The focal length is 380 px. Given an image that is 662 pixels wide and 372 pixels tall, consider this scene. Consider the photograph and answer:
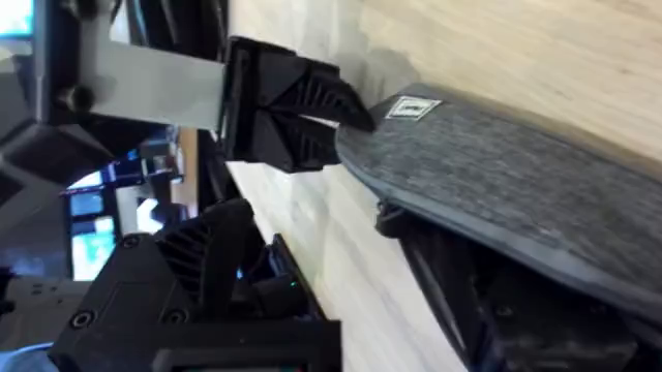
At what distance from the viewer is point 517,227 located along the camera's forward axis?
137 millimetres

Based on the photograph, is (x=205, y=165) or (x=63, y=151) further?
(x=205, y=165)

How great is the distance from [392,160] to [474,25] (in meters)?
0.113

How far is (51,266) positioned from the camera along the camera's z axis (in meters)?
2.481

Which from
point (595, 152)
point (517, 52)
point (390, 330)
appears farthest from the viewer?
point (390, 330)

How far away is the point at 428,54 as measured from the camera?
28.5cm

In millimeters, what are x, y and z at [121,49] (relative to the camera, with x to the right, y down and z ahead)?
(-158, -98, 280)

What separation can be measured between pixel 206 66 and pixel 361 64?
14.2 centimetres

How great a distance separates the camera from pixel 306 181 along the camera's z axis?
50.1 cm

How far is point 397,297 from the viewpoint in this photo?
0.363 metres

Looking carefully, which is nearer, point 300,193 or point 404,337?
point 404,337

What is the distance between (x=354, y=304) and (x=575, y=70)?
33.1cm

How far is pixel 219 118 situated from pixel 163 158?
192.5cm

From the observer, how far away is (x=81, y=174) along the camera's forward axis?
33.5cm

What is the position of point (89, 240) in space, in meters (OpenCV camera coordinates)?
(-1.780, 0.433, 2.736)

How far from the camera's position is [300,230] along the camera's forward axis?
546 millimetres

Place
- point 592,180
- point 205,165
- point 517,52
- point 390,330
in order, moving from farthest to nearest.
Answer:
point 205,165 > point 390,330 > point 517,52 > point 592,180

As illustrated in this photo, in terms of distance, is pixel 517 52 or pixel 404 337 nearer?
pixel 517 52

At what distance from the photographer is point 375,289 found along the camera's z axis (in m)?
0.395

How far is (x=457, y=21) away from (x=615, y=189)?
0.158 m

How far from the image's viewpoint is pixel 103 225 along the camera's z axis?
279.1 cm

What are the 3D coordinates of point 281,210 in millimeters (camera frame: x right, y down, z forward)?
(-84, 47, 596)

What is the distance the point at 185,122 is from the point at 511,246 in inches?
10.35
